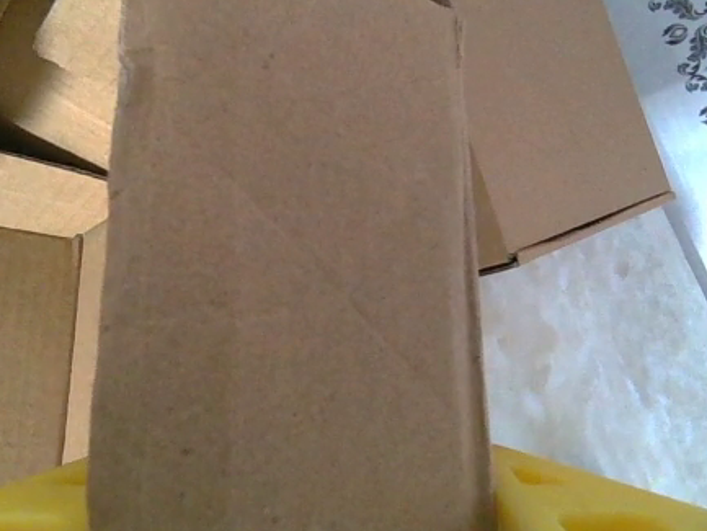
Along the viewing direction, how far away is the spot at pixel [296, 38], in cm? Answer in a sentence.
Along the camera's viewing axis, the spot at pixel [296, 38] is 6.9 cm out.
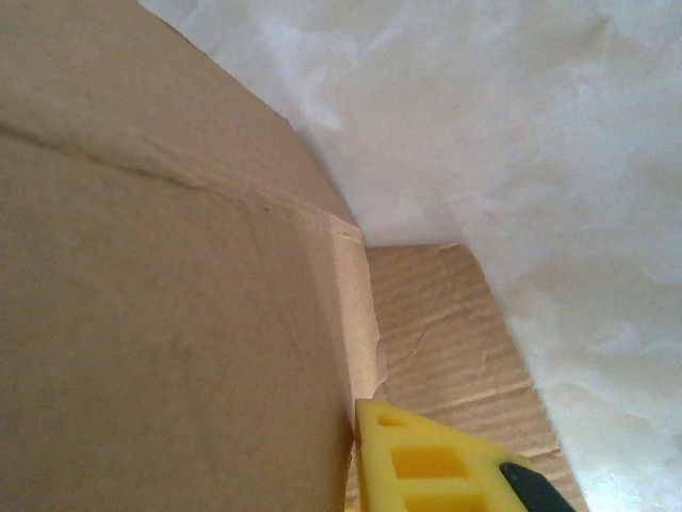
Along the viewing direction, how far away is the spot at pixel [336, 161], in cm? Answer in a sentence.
Along the camera's viewing axis, the spot at pixel [336, 161] is 15.3 cm out.
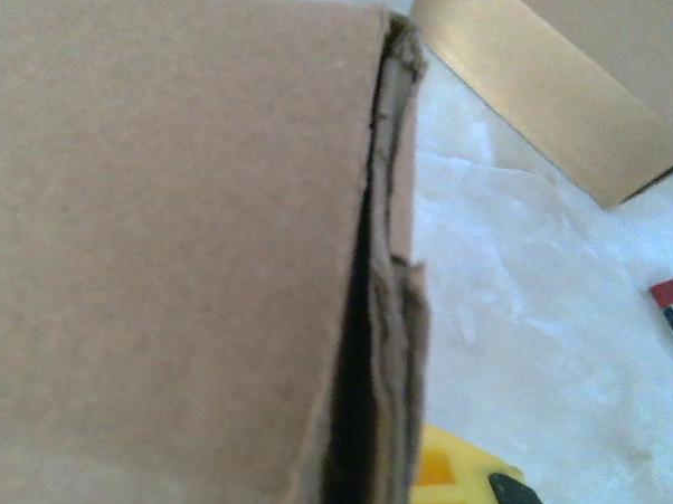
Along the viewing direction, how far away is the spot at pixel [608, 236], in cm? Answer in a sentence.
Along the camera's viewing axis, the spot at pixel [608, 236] is 21.5 cm out.
